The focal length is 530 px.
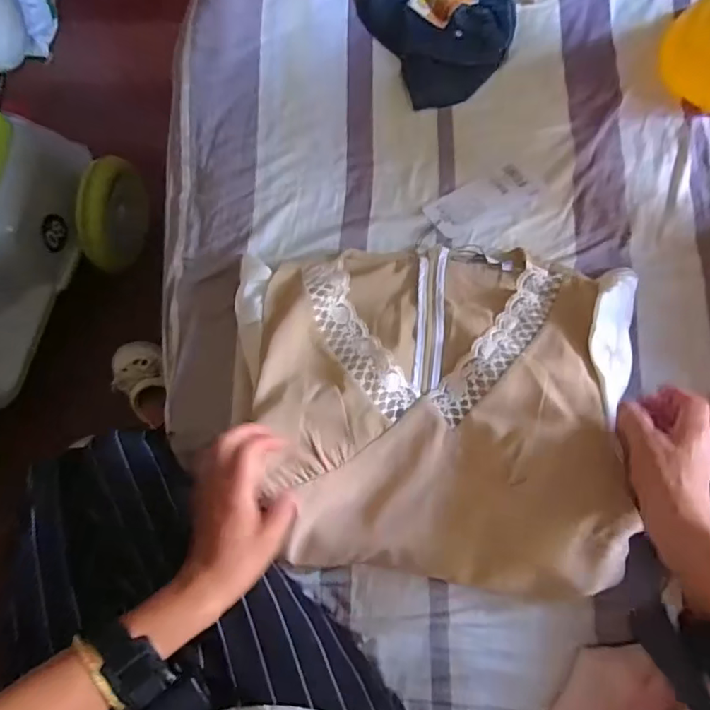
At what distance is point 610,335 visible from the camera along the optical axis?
1.785 ft

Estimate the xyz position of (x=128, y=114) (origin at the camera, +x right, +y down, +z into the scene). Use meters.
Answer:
(-0.647, -0.677, 1.514)

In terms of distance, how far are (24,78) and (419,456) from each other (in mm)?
1443

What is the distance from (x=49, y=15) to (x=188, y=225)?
113.8cm

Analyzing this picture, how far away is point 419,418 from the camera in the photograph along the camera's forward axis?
1.696ft

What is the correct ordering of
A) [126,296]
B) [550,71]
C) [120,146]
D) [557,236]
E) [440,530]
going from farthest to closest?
[120,146] → [126,296] → [550,71] → [557,236] → [440,530]

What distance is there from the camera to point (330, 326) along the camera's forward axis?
552 mm

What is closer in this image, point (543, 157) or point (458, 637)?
point (458, 637)

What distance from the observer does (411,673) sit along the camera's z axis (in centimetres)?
48.3

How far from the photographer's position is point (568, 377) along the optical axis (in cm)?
51.8

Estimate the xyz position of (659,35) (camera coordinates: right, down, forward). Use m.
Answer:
(0.360, -0.378, 0.688)

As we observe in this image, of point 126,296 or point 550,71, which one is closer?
point 550,71

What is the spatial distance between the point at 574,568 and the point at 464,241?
0.35 metres

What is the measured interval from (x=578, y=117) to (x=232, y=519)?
0.59m

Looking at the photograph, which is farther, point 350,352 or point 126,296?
point 126,296

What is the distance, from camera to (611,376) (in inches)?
20.83

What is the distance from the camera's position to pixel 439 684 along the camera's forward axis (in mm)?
480

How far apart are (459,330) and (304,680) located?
344mm

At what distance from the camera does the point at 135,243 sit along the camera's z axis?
1.08m

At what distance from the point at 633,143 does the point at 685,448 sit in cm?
38.8

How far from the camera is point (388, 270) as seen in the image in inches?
22.90

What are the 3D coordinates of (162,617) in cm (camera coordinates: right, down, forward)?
(-13.9, 19.0, 36.2)

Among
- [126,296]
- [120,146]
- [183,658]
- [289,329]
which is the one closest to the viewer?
[183,658]
